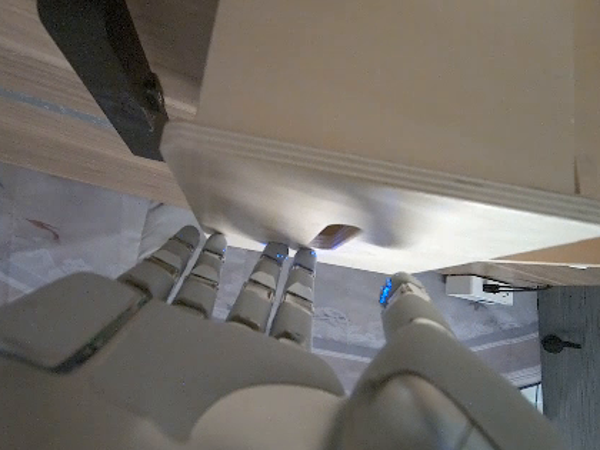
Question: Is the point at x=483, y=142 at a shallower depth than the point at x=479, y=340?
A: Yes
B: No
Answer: A

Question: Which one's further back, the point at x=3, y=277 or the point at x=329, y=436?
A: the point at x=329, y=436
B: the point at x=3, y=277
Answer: B

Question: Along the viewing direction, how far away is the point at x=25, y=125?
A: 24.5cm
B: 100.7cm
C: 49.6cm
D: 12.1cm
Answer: A

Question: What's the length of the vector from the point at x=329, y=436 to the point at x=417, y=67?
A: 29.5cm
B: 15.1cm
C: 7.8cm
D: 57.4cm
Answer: C

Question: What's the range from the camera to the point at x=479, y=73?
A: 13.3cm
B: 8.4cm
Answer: B

